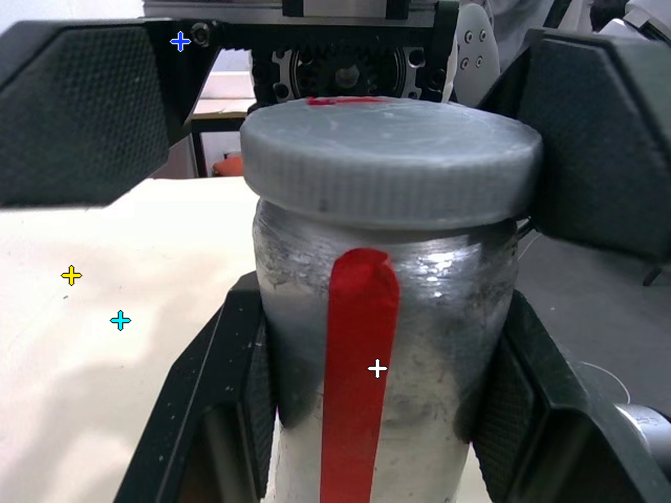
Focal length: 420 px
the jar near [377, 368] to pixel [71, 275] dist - 0.458 metres.
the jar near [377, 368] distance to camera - 0.062 metres.
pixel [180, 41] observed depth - 0.084 metres.
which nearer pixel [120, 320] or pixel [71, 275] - Pixel [120, 320].
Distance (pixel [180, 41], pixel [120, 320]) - 0.332 metres.
